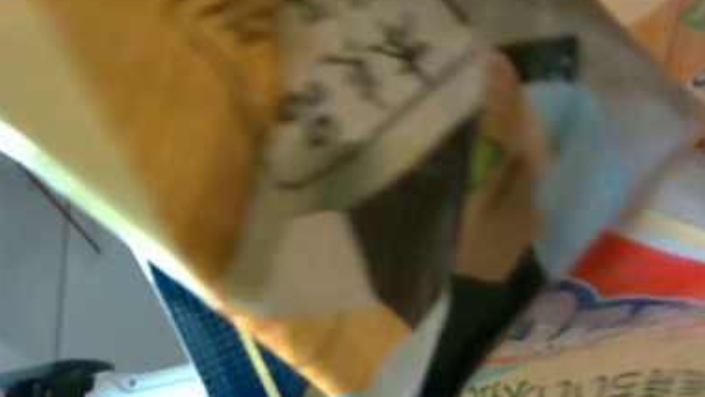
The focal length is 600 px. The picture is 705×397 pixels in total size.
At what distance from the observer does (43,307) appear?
3.10 metres

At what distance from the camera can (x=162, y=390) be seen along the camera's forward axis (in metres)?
0.41

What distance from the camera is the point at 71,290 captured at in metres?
3.19

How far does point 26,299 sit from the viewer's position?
118.82 inches

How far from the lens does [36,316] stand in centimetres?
303.0

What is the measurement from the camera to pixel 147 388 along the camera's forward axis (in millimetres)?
411

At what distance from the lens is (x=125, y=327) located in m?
3.11
